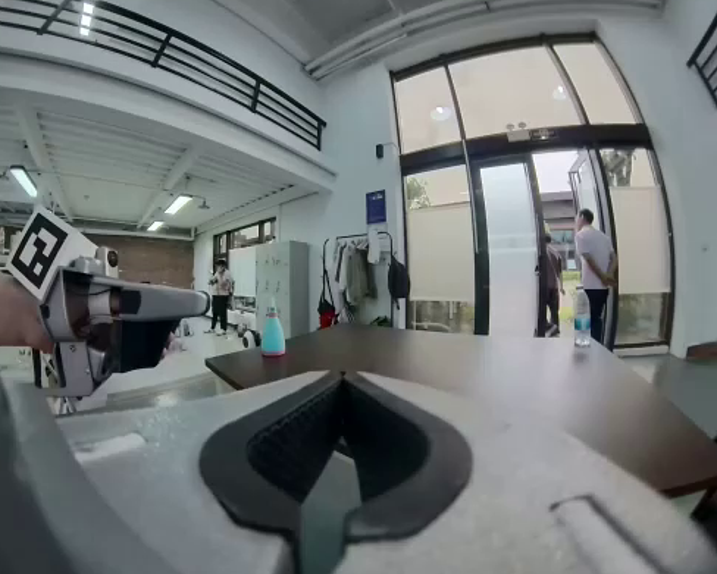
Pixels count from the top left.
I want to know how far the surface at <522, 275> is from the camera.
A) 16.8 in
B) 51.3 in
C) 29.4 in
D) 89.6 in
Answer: D
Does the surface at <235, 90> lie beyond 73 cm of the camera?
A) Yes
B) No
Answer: A
